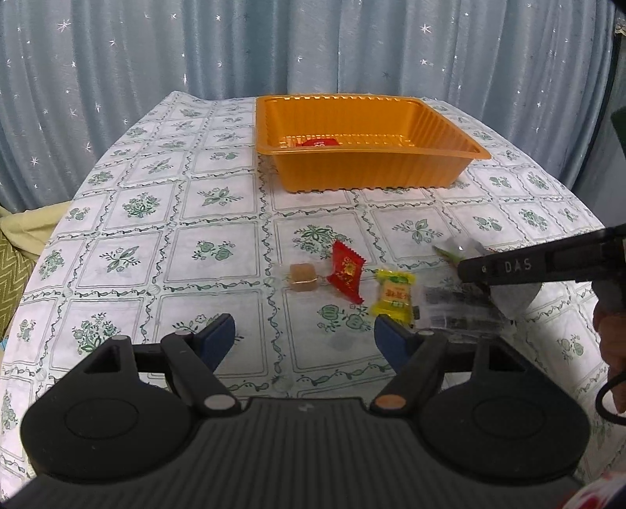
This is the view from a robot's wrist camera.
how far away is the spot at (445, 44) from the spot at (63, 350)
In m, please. Roughly 0.984 m.
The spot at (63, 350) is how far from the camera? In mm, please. Roughly 168 mm.
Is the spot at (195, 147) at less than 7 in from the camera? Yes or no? No.
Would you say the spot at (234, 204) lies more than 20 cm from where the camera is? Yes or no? Yes.
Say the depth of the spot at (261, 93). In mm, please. Roughly 712 mm.
